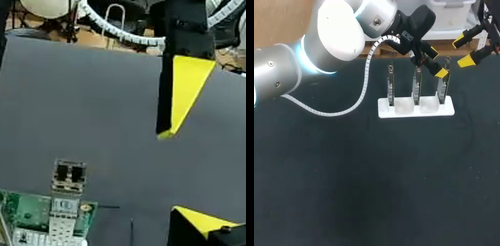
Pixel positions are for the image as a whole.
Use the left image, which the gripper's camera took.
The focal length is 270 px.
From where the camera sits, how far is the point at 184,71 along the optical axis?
0.439ft

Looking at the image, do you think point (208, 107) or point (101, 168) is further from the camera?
point (208, 107)

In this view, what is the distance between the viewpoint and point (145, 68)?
543 millimetres

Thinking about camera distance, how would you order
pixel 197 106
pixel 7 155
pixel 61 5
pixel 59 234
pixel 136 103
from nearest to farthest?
1. pixel 59 234
2. pixel 7 155
3. pixel 136 103
4. pixel 197 106
5. pixel 61 5

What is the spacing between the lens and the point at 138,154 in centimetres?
37.3

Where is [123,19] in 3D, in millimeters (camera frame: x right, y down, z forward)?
(15, -582, 1428)

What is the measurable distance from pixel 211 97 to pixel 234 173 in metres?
0.18

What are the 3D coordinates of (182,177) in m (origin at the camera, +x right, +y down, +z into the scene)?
(0.084, 0.075, 0.360)

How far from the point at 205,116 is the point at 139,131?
0.14 m

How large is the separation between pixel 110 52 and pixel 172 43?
17.57 inches

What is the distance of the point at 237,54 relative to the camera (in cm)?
256.0

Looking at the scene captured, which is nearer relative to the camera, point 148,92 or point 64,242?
point 64,242

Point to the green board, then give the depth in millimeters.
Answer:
[20, 207], 145 millimeters

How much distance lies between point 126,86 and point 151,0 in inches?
86.39

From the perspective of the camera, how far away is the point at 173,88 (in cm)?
13.3

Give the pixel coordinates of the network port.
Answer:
(68, 175)

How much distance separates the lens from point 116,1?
1.41 meters

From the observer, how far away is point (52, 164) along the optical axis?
0.33 m

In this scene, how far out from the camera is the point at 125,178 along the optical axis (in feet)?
1.11
